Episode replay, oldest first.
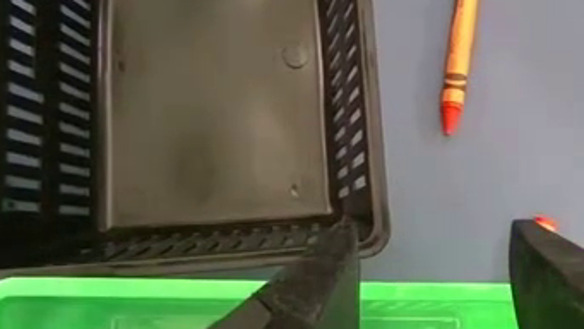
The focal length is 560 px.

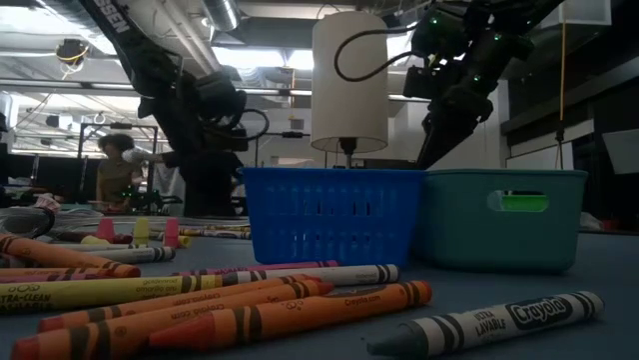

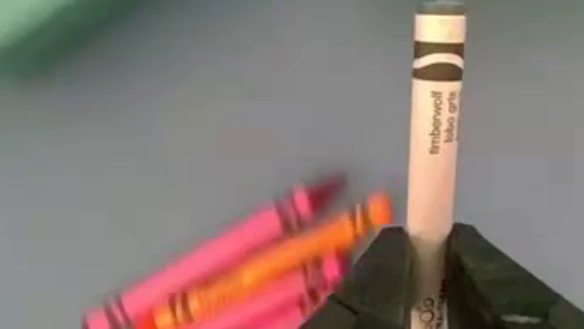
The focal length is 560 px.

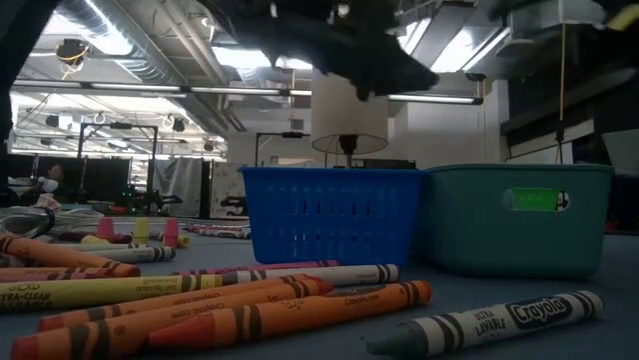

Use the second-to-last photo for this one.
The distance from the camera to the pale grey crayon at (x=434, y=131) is 9.3 cm.
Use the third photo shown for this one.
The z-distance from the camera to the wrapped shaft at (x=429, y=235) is 9.6 cm.
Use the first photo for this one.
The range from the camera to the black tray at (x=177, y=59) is 22.2 cm.
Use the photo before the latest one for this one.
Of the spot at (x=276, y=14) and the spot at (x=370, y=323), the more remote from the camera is the spot at (x=276, y=14).
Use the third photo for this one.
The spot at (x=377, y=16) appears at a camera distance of 16.9 cm.
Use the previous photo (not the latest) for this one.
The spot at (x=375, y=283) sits 7.7 cm from the camera.
